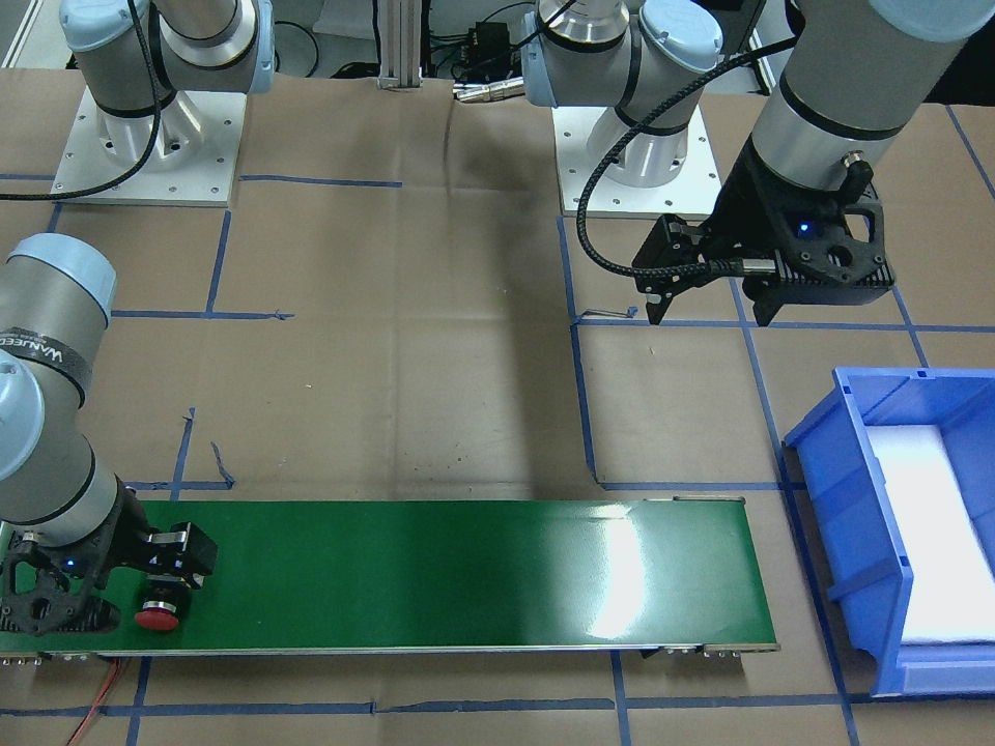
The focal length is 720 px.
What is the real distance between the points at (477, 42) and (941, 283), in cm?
165.1
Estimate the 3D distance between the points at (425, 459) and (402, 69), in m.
0.66
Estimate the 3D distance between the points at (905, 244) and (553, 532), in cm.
75.7
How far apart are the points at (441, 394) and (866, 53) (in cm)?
62.3
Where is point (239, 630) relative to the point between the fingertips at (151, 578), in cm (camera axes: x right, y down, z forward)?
8.1, 5.3, 0.9
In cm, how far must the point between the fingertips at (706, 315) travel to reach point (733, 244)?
10.1
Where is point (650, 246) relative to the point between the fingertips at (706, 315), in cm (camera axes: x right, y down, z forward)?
-6.5, -4.5, -6.6
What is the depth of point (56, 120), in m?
1.13
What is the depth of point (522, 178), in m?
1.10
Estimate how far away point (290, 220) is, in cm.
104.6
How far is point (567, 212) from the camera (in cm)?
108.0
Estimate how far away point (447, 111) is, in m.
1.16
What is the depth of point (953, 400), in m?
0.85
